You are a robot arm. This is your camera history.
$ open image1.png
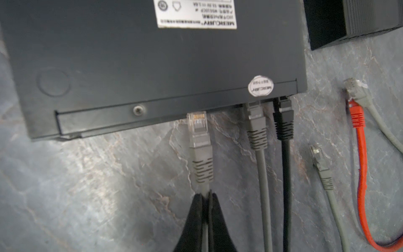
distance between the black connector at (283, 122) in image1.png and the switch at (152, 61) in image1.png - 10.0 centimeters
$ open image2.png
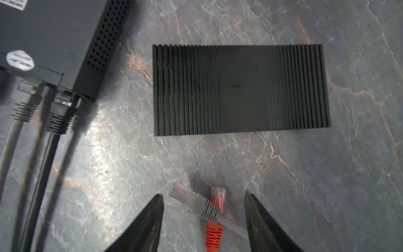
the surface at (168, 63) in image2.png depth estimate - 10.9 centimeters
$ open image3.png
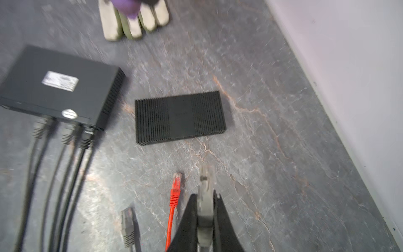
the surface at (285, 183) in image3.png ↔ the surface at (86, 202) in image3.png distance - 31.2 centimeters
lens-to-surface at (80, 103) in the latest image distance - 21.9 centimeters
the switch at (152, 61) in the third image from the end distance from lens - 7.5 centimeters
